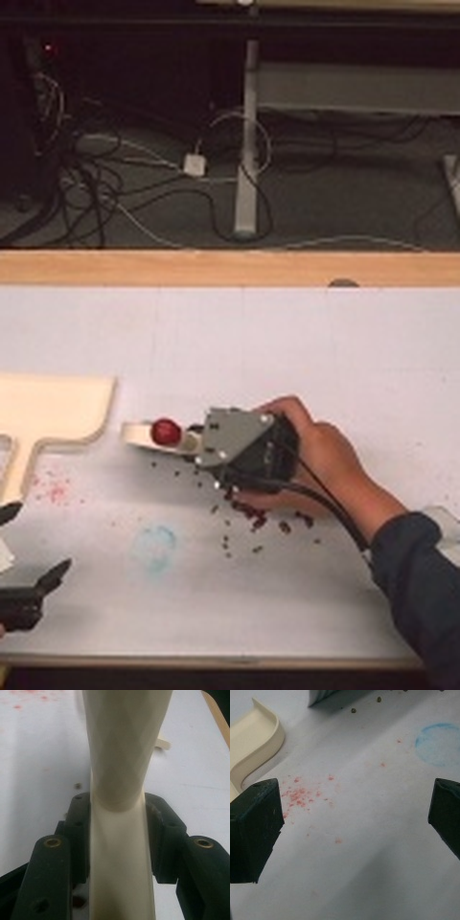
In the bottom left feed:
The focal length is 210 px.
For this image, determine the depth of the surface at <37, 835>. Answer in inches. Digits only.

5.4

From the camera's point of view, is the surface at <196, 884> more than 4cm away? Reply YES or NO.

YES

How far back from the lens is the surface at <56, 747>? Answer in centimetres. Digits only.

17.7

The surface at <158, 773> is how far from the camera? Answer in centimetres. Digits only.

23.6

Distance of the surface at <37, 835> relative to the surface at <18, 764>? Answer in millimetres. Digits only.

57

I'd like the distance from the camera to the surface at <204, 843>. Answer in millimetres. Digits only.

77

